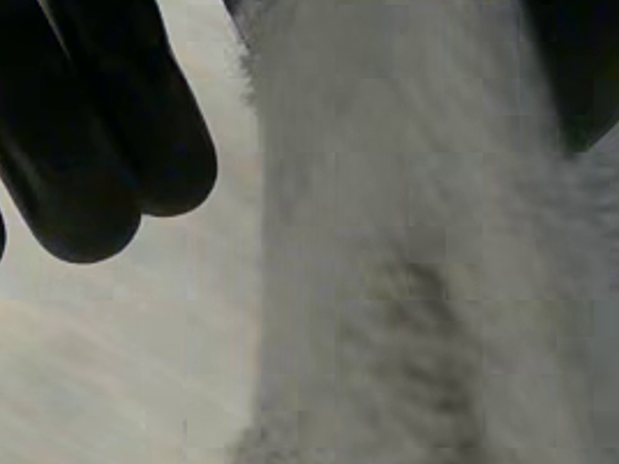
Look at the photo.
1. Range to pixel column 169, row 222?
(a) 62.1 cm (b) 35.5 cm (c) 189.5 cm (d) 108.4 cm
a
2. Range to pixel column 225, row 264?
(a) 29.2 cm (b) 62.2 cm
b
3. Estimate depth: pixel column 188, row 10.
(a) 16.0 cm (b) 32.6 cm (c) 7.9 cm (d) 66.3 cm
d
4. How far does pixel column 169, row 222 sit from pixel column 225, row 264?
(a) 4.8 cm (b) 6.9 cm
a
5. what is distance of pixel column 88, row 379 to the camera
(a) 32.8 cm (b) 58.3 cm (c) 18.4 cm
b
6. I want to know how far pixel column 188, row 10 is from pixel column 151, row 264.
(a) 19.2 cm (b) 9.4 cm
a
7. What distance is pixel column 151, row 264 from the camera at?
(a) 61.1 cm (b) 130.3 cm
a
